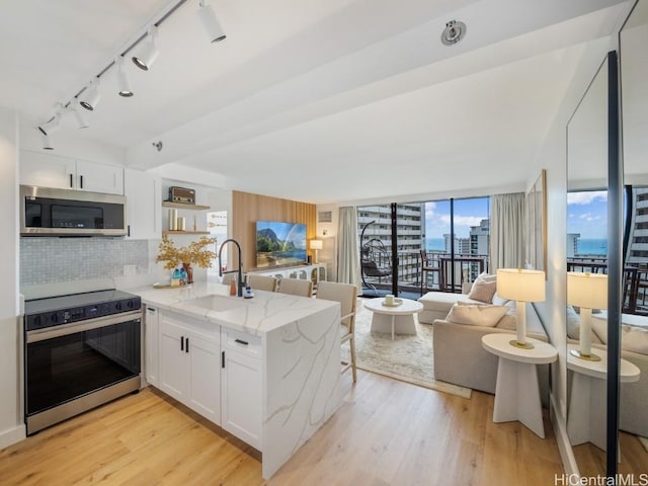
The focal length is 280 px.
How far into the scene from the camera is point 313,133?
260 cm

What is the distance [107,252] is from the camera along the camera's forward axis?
281 centimetres

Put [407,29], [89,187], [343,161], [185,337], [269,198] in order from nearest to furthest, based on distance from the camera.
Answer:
[407,29] → [185,337] → [89,187] → [343,161] → [269,198]

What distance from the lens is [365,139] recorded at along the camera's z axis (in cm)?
275

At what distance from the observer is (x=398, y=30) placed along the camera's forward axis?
1.19m

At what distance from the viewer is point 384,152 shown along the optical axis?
3174mm

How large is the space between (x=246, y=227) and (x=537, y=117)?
4.79 m

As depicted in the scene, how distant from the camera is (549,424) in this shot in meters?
2.10

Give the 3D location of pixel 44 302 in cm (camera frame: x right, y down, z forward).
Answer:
(-227, 48, 226)

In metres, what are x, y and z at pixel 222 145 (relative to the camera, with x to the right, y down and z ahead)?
(-0.87, -0.84, 2.38)

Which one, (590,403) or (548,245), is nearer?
(590,403)

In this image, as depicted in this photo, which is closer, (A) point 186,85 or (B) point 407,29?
(B) point 407,29

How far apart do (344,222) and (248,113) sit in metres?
5.60

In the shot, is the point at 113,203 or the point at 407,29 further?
the point at 113,203

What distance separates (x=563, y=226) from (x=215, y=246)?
537 cm

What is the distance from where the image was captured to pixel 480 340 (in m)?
2.53

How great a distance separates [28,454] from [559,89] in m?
4.22

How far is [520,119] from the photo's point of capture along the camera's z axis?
7.63 ft

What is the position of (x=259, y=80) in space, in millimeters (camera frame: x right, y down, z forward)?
(-364, -920, 1574)

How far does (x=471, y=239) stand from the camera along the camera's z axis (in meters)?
5.96

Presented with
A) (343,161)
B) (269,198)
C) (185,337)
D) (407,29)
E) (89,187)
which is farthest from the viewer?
(269,198)

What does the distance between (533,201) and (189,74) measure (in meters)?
3.78

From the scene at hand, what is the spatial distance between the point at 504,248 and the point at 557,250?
3913mm
